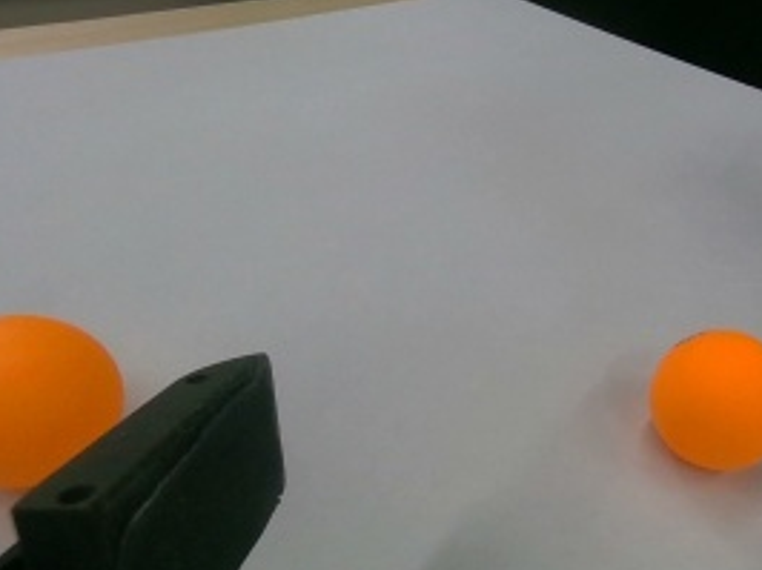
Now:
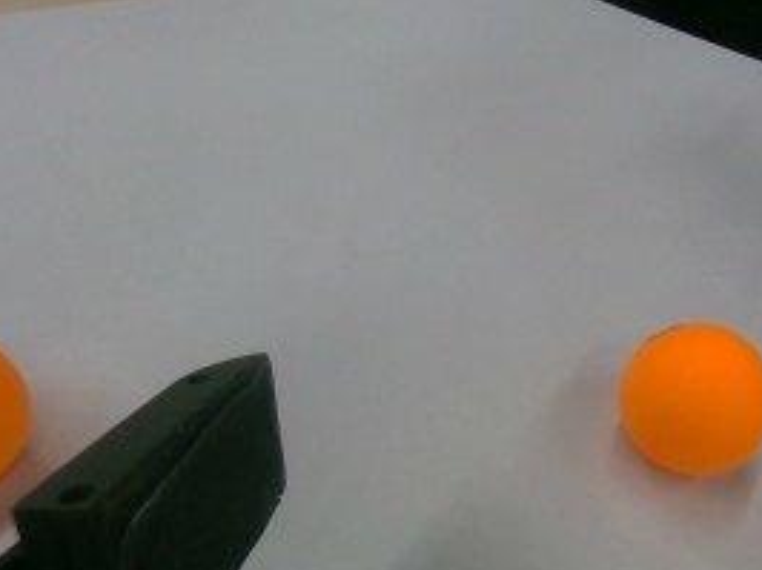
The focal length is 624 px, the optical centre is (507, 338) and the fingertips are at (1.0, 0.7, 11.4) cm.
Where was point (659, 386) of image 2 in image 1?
[686, 388]
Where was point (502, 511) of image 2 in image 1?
[537, 503]
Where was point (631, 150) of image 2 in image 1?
[653, 175]
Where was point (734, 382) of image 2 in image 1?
[757, 385]
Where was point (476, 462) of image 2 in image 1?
[512, 458]
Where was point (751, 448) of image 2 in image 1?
out of view
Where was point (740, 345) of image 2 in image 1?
out of view
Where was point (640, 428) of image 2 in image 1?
[668, 426]
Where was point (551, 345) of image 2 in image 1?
[582, 352]
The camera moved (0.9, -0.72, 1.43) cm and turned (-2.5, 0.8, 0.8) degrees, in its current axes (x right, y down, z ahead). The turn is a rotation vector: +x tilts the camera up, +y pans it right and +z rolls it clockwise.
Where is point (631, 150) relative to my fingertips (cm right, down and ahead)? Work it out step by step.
In image 1: (653, 175)
Lens distortion: small
Corrected for the turn = (653, 175) rotated by (2.5, -0.8, -0.8) degrees = (643, 144)
Disparity in x = 643 - 631 = 12 px
Pixels from centre = 643 - 507 = 136 px
Depth = (focal length * move right - pixels from centre * move ahead) / disparity = (624 * 0.9 - 136 * 1.43) / 12 = (561.6 - 194.48) / 12 = 367.12 / 12 = 30.6 cm
Right of the camera = (x - centre x) * depth / focal length = (631 - 507) * 30.6 / 624 = 6.1 cm
Down from the camera = (y - centre y) * depth / focal length = (150 - 338) * 30.6 / 624 = -9.2 cm
From the fingertips = (right, down, depth) - fingertips = (6.1, -9.2, 30.6) - (1.0, 0.7, 11.4) = (5.1, -9.9, 19.2) cm
Between the fingers? no
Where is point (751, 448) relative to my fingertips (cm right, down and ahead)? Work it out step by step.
In image 1: out of view, so can't triangulate
Estimated depth: about 15.7 cm
Right of the camera = (x - centre x) * depth / focal length = (751 - 507) * 15.7 / 624 = 6.1 cm
Down from the camera = (y - centre y) * depth / focal length = (448 - 338) * 15.7 / 624 = 2.8 cm
From the fingertips = (right, down, depth) - fingertips = (6.1, 2.8, 15.7) - (1.0, 0.7, 11.4) = (5.1, 2.1, 4.3) cm
Between the fingers? no
